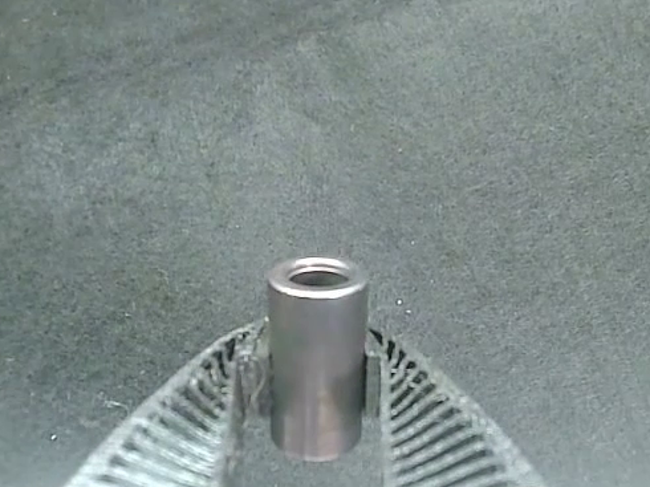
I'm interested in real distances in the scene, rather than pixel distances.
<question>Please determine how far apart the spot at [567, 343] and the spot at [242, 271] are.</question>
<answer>10.6 cm</answer>
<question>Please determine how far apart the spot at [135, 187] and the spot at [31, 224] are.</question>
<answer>3.5 cm</answer>
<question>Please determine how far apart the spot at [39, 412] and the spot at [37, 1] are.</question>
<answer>13.7 cm</answer>
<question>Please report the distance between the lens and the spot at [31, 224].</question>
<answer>19.4 cm</answer>
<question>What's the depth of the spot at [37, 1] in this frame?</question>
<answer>20.9 cm</answer>
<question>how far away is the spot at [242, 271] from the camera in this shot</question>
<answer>19.3 cm</answer>
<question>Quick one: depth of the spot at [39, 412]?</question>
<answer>18.4 cm</answer>
